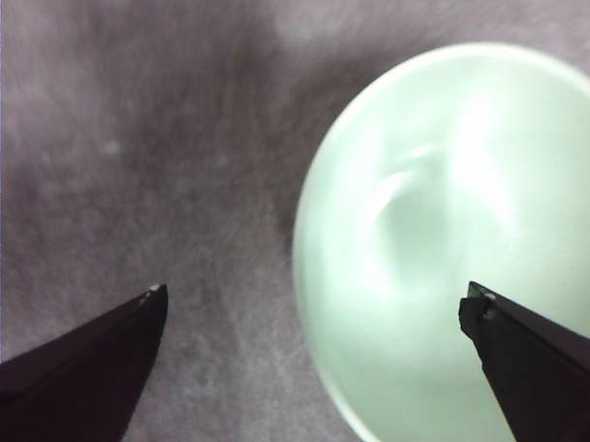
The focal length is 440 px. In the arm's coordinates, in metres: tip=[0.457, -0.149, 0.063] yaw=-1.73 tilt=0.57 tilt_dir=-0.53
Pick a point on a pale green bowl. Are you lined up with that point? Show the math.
Pale green bowl: pixel (455, 237)
Spot straight below the gripper: (312, 298)
Offset right in the image ≈ 0.076 m
Offset up in the image ≈ 0.025 m
Image right, in the arm's axes = (cos(yaw), sin(yaw)) = (cos(-1.73), sin(-1.73)) = (-0.159, -0.987)
Image up, in the arm's axes = (-sin(yaw), cos(yaw)) = (0.987, -0.159)
Move = offset right * image right + offset up * image up = 0.076 * (-0.159, -0.987) + 0.025 * (0.987, -0.159) = (0.013, -0.079) m
New position = tip + move = (0.457, -0.149) + (0.013, -0.079) = (0.470, -0.228) m
Distance to move = sqrt(0.013^2 + (-0.079)^2) = 0.080 m
Lined up (within 0.02 m)? 0.080 >= 0.02, so no
